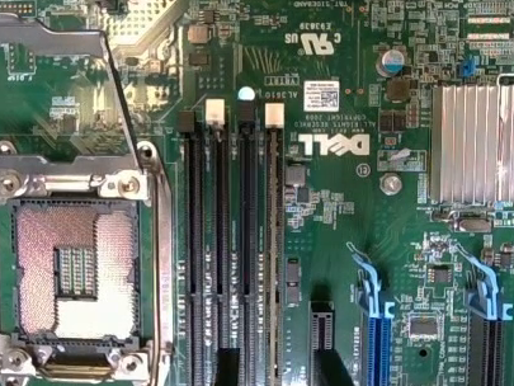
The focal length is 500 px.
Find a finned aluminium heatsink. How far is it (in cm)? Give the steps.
Pixel: (498, 137)
Endpoints: (500, 85), (500, 201)
Size in the image = 201 - 85 = 116 px
True size ≈ 4.1 cm
Distance from the camera = focal length * true size / size in the image = 500 * 4.1 / 116 = 17.7 cm
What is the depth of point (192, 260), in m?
0.19
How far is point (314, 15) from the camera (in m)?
0.18
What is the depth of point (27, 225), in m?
0.20
